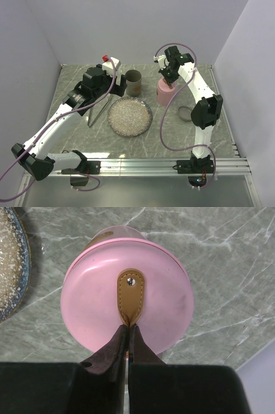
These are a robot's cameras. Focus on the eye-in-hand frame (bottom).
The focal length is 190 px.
### Please estimate how far the tan strap at (131, 294) lies from the surface at (59, 283). In mm, please. A rough figure will do. Tell me briefly.
It comes to 202 mm.

### Please estimate how far the surface at (44, 309) lies from the surface at (102, 268). In mm, please. A rough figure will do. Tell me briefly.
It comes to 230 mm.

### Please estimate how far the surface at (241, 324) lies from the surface at (27, 263). In mm, please. A rough figure will do. Tell me briefly.
It comes to 396 mm.

